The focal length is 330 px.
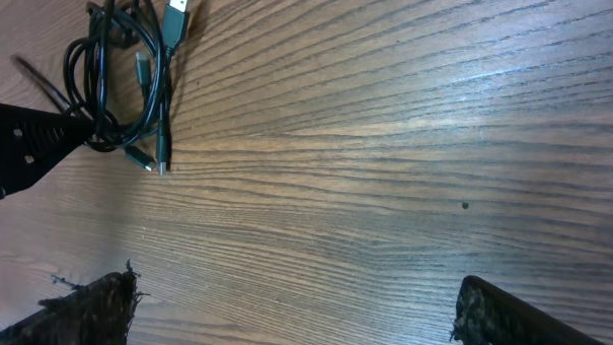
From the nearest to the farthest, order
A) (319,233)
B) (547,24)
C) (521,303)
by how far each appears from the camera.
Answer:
(521,303), (547,24), (319,233)

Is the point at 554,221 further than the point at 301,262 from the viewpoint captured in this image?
No

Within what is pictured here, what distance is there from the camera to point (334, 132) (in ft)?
0.684

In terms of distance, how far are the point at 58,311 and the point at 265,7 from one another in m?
0.209

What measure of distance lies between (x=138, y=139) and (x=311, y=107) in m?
0.194

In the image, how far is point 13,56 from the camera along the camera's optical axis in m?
0.444

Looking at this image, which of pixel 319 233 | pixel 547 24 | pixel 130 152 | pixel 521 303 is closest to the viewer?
pixel 521 303

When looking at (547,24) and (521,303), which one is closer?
(521,303)

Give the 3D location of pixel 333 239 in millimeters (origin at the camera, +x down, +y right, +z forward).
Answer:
(45, 18, 222)

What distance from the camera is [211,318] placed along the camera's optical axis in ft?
0.999

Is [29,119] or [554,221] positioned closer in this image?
[554,221]

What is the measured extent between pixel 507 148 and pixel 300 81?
0.125 meters

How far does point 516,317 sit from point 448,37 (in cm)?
14.0

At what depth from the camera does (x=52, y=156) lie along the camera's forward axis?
0.852ft

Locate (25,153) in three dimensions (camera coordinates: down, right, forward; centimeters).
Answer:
(-1.4, -21.2, 24.1)

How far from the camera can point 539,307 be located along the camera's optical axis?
0.545ft

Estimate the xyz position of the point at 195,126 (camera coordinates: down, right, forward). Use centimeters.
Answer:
(-3.9, -9.4, 27.4)

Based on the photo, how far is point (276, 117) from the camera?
0.230 meters

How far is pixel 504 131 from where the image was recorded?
0.162 meters

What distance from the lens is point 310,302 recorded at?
9.49 inches

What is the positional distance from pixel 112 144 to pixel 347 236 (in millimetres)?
246

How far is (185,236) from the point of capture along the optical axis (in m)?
0.305

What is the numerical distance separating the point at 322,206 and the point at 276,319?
0.354ft
